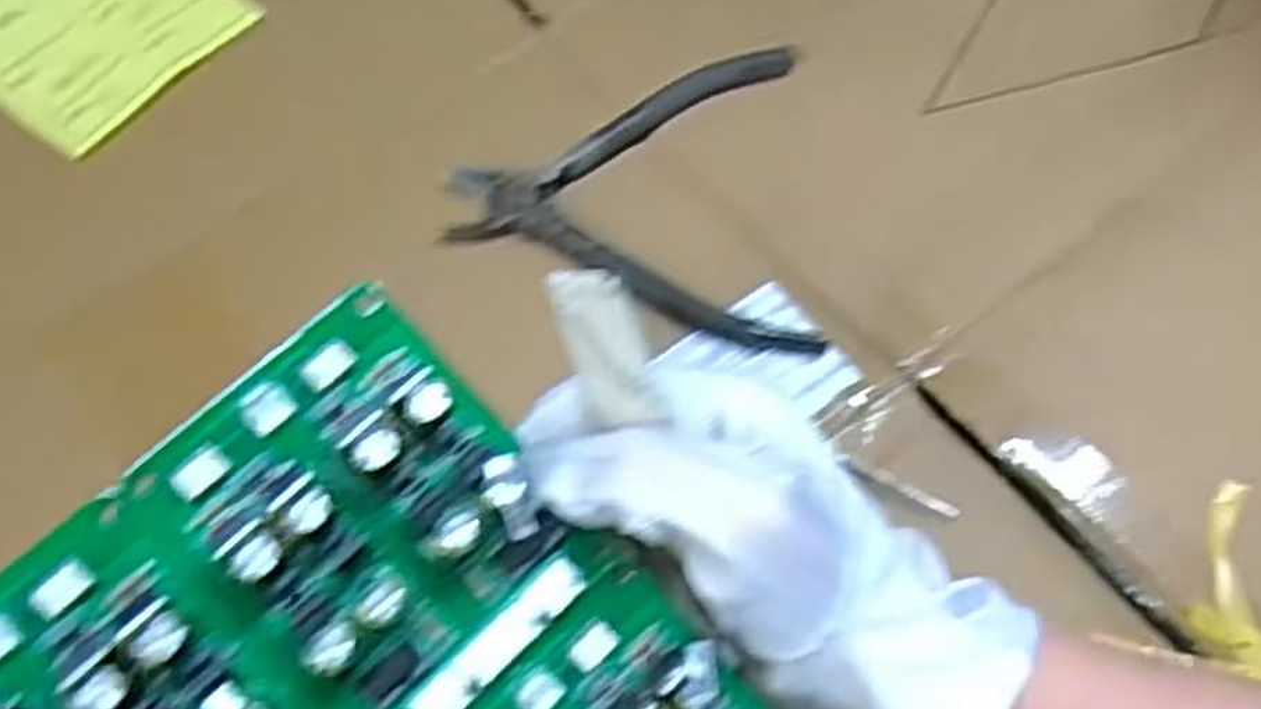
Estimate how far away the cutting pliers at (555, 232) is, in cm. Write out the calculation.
Edges: (448, 182), (828, 346)
Actual size across the view ≈ 15.6 cm
Apparent size = √((828 − 448)² + (346 − 182)²) = 414 px
Focal length ≈ 1100 px
Distance from the camera = focal length × actual size / apparent size = 1100 × 15.6 / 414 = 41.4 cm
